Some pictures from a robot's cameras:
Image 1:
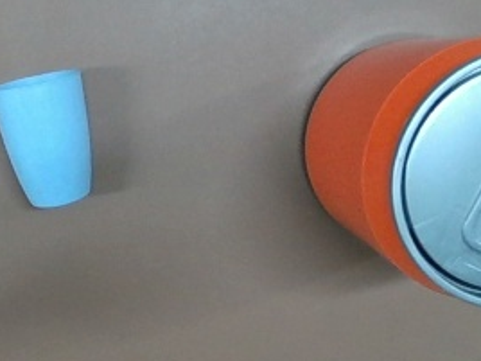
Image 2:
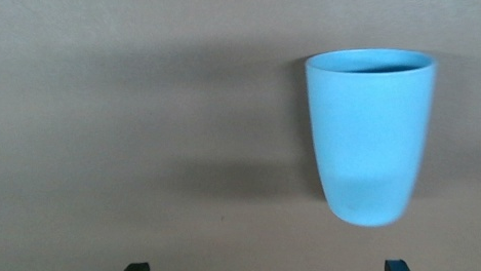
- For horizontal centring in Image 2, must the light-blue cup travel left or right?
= left
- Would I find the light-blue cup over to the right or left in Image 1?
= left
